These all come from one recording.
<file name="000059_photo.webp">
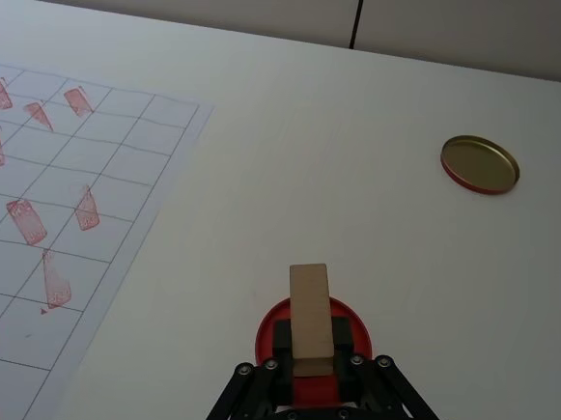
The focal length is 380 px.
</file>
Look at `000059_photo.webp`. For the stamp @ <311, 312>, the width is 1.7 cm.
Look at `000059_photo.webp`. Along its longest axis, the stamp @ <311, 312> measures 4.9 cm.
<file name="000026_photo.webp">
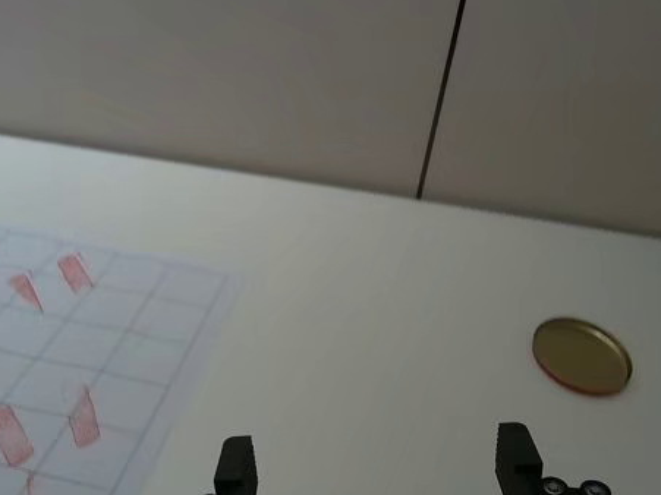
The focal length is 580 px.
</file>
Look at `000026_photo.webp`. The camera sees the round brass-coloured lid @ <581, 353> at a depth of 37.2 cm.
